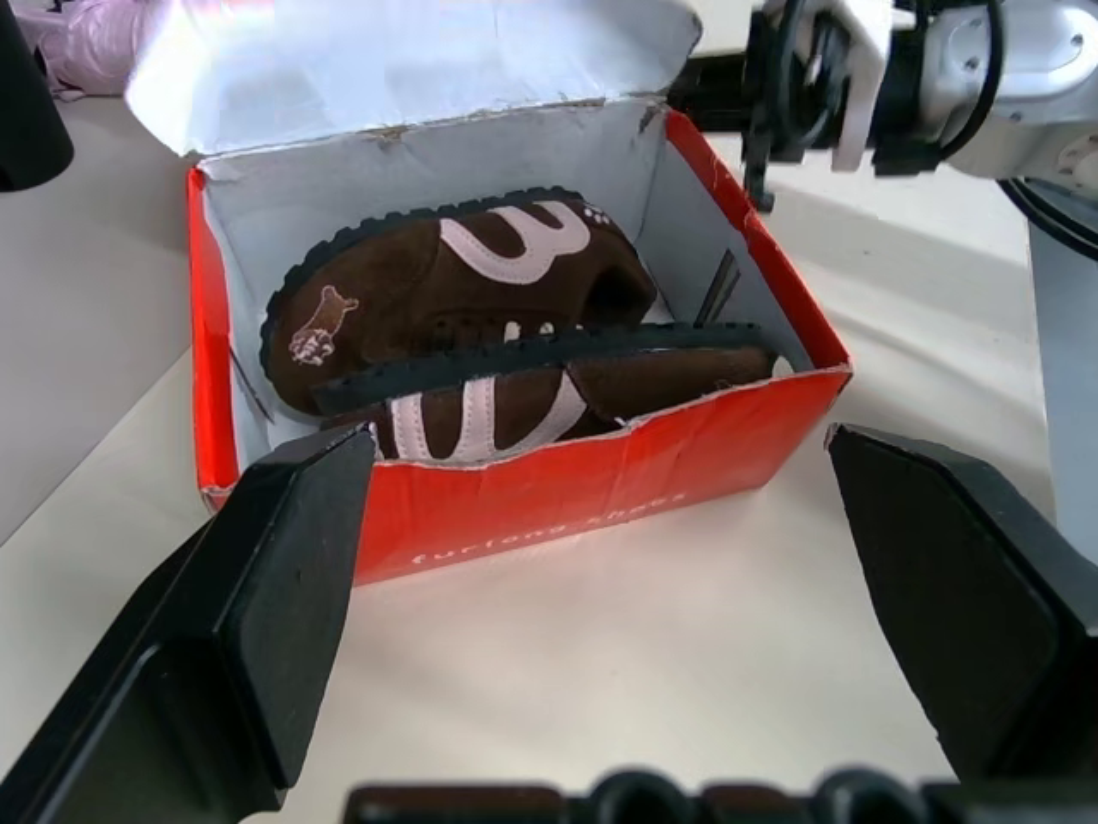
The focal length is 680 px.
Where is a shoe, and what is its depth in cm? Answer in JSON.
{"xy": [527, 265], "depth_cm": 26.8}
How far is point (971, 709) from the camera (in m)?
0.069
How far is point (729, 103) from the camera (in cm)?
27.3
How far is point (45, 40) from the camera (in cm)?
38.8
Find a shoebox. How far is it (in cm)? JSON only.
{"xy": [326, 115], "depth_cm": 26.4}
